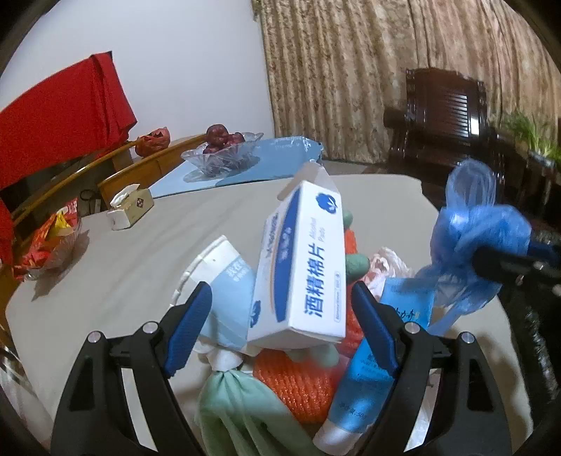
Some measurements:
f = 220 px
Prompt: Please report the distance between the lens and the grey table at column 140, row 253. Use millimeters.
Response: 333

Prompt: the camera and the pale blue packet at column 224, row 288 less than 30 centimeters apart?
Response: yes

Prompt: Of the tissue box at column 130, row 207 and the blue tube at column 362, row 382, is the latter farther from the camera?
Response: no

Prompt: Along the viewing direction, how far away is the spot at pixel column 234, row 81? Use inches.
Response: 69.1

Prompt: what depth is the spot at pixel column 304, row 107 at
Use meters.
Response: 2.053

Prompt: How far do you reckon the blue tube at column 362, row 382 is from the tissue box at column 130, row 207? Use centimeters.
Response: 55.3

